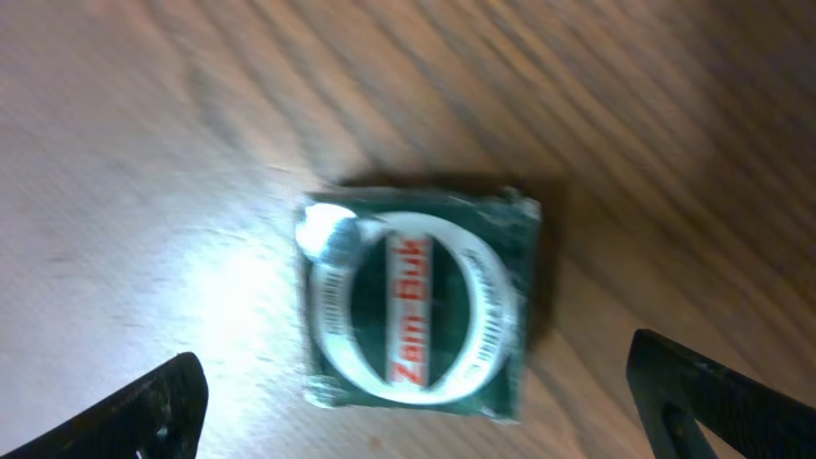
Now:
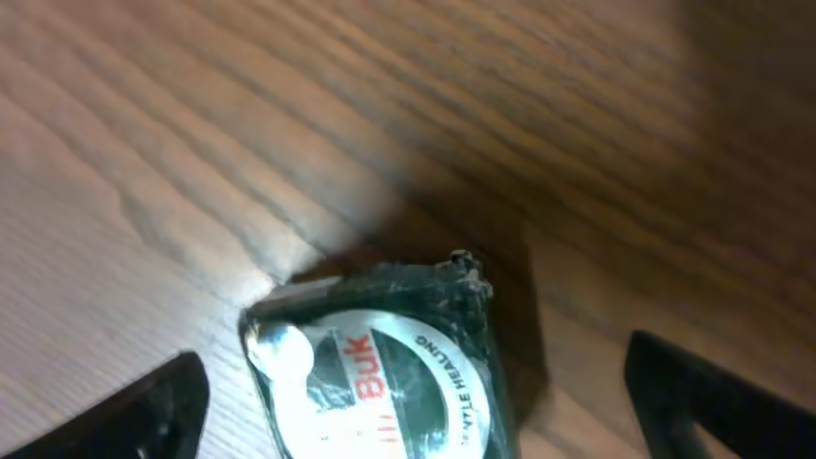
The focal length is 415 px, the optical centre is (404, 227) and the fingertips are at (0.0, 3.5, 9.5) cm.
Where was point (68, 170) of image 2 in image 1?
[137, 27]
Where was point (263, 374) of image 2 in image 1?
[309, 257]
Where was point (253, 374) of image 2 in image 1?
[296, 254]
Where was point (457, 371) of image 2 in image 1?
[495, 289]
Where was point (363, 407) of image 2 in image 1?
[397, 305]
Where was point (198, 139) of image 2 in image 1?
[282, 29]
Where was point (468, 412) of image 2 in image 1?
[496, 328]
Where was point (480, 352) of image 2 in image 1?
[519, 276]
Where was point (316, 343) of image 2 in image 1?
[371, 238]
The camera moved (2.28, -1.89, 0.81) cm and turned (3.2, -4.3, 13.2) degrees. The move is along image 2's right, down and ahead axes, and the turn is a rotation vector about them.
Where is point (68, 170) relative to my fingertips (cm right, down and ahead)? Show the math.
Same point in image 1: (137, 27)
Lens distortion: small
With the camera's turn undone = (137, 27) rotated by (-3.2, 4.3, -13.2) degrees = (151, 121)
Parallax in x = 151 - 68 = 83 px
Pixels from centre = 151 - 404 = -253 px
Depth = (focal length * move right - pixels from centre * move ahead) / parallax = (415 * 2.28 - (-253) * 0.81) / 83 = (946.2 - (-204.93)) / 83 = 1151.13 / 83 = 13.9 cm
Right of the camera ~ -11.4 cm
Down from the camera ~ -2.0 cm
From the fingertips = (right, down, depth) - fingertips = (-11.4, -2.0, 13.9) - (0.0, 3.5, 9.5) = (-11.4, -5.5, 4.4) cm
Is that point where the fingertips would close? no
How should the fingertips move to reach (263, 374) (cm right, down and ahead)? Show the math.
Same point in image 1: (309, 257)
Lens distortion: small
With the camera's turn undone = (309, 257) rotated by (-3.2, 4.3, -13.2) degrees = (352, 297)
Parallax in x = 352 - 263 = 89 px
Pixels from centre = 352 - 404 = -52 px
Depth = (focal length * move right - pixels from centre * move ahead) / parallax = (415 * 2.28 - (-52) * 0.81) / 89 = (946.2 - (-42.12)) / 89 = 988.32 / 89 = 11.1 cm
Right of the camera = (x - centre x) * depth / focal length = (263 - 404) * 11.1 / 415 = -3.8 cm
Down from the camera = (y - centre y) * depth / focal length = (374 - 227) * 11.1 / 415 = 3.9 cm
From the fingertips = (right, down, depth) - fingertips = (-3.8, 3.9, 11.1) - (0.0, 3.5, 9.5) = (-3.8, 0.4, 1.6) cm
Is that point where the fingertips would close? maybe
